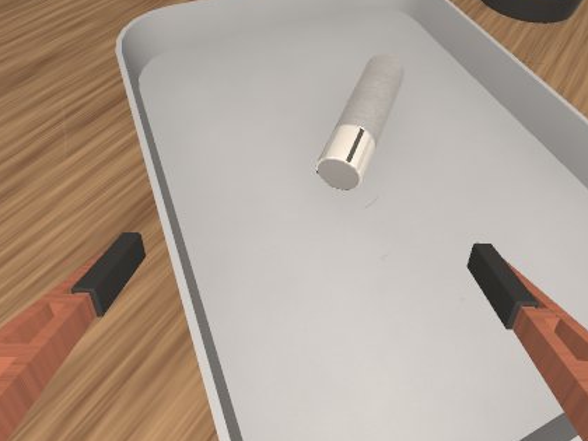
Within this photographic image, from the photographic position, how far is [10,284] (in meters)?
0.124

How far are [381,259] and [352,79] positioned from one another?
3.79 inches

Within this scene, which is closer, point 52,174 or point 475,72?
point 52,174

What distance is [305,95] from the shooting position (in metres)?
0.165

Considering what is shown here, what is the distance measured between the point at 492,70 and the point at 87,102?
0.625ft

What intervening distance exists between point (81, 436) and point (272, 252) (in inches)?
2.91

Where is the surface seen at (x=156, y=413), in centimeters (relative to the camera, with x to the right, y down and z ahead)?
(-3.9, 5.5, 10.4)

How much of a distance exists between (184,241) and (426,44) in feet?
0.531

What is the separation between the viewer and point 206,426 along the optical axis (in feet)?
0.336

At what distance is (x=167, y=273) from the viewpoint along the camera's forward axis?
0.411 ft

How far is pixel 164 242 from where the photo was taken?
0.131 meters

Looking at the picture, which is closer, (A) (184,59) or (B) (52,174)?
(B) (52,174)

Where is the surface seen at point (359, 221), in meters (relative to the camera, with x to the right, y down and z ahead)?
(0.025, 0.000, 0.131)

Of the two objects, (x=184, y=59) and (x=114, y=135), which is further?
(x=184, y=59)

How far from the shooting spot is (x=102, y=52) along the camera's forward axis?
0.186m

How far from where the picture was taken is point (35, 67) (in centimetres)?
18.0

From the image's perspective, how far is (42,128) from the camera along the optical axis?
0.523 feet
